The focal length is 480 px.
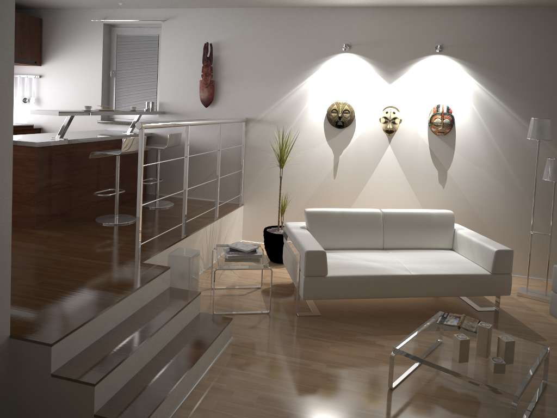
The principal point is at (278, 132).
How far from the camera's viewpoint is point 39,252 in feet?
12.0

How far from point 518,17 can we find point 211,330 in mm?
4190

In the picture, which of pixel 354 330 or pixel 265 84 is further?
pixel 265 84

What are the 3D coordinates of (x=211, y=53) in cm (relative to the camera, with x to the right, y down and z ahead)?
(-80, -96, 572)

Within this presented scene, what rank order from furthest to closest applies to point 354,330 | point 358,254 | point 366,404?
point 358,254, point 354,330, point 366,404

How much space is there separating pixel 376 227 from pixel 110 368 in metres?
2.65

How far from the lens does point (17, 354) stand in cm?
239

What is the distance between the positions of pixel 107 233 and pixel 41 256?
0.71 meters

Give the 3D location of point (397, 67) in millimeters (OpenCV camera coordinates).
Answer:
(1303, -712, 5223)

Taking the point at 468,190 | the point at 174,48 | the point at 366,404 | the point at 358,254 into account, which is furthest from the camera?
the point at 174,48

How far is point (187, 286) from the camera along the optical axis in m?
3.66

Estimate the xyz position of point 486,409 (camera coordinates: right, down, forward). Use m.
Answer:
(1.18, 1.58, 2.72)

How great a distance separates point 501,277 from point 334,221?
4.72 ft

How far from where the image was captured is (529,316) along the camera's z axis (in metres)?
4.01

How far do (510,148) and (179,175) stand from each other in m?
3.82

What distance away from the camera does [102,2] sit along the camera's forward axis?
574cm

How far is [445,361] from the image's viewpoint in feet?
8.97

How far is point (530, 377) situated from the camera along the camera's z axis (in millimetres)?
2610

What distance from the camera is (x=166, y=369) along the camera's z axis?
269cm

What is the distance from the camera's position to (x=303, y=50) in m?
5.49

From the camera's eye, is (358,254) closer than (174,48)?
Yes

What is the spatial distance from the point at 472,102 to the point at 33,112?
14.1 feet

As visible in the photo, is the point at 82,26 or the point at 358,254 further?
the point at 82,26
